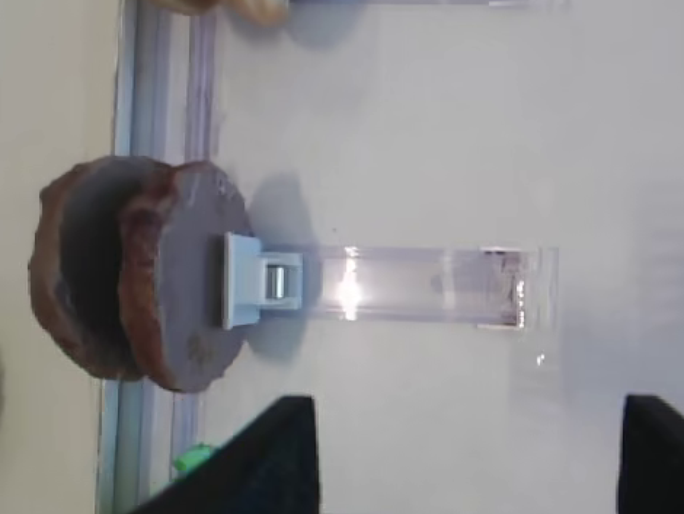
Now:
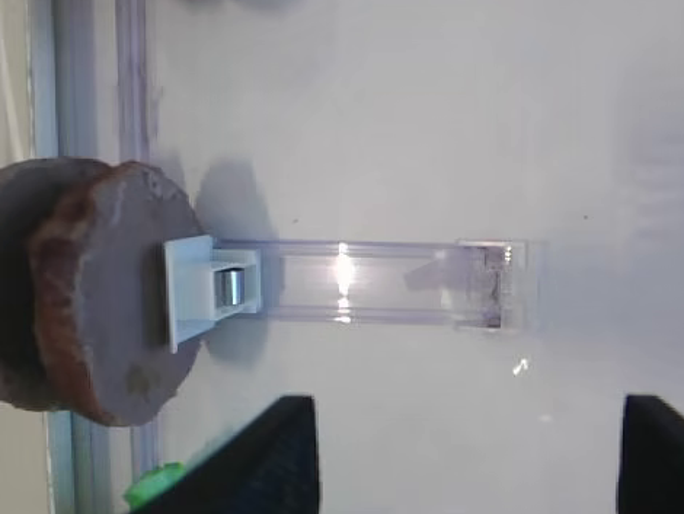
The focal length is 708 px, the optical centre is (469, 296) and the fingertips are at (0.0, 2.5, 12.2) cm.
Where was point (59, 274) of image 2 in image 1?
[146, 238]
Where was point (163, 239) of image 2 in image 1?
[225, 231]
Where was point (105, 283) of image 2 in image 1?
[178, 256]
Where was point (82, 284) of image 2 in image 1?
[162, 251]
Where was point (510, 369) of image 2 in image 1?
[523, 367]
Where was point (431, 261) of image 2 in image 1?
[455, 265]
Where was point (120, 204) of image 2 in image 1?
[194, 191]
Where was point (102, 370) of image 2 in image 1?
[170, 331]
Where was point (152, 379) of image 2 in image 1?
[206, 353]
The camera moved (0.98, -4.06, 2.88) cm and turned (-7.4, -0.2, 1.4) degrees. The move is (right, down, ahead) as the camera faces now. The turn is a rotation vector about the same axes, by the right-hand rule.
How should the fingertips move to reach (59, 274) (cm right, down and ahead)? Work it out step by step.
Same point in image 1: (146, 238)
Lens distortion: small
With the camera's turn undone = (146, 238) rotated by (7.4, 0.2, -1.4) degrees = (141, 153)
Disparity in y = 153 - 274 = -121 px
Pixels from centre = 153 - 296 = -143 px
Depth = (focal length · move down - pixels from centre · move ahead) / disparity = (708 · (-4.06) - (-143) · 2.88) / (-121) = (-2874.48 - (-411.84)) / (-121) = -2462.64 / (-121) = 20.4 cm
Right of the camera ≈ -11.7 cm
Down from the camera ≈ -0.6 cm
Offset = (right, down, depth) - fingertips = (-11.7, -0.6, 20.4) - (0.0, 2.5, 12.2) = (-11.7, -3.1, 8.2) cm
Between the fingers? no
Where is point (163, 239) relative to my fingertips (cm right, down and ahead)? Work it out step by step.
Same point in image 1: (225, 231)
Lens distortion: small
With the camera's turn undone = (225, 231) rotated by (7.4, 0.2, -1.4) degrees = (220, 143)
Disparity in y = 143 - 239 = -96 px
Pixels from centre = 143 - 296 = -153 px
Depth = (focal length · move down - pixels from centre · move ahead) / disparity = (708 · (-4.06) - (-153) · 2.88) / (-96) = (-2874.48 - (-440.64)) / (-96) = -2433.84 / (-96) = 25.4 cm
Right of the camera = (x - centre x) · depth / focal length = (163 - 469) · 25.4 / 708 = -11.0 cm
Down from the camera = (y - centre y) · depth / focal length = (239 - 296) · 25.4 / 708 = -2.0 cm
Offset = (right, down, depth) - fingertips = (-11.0, -2.0, 25.4) - (0.0, 2.5, 12.2) = (-11.0, -4.5, 13.2) cm
Between the fingers? no
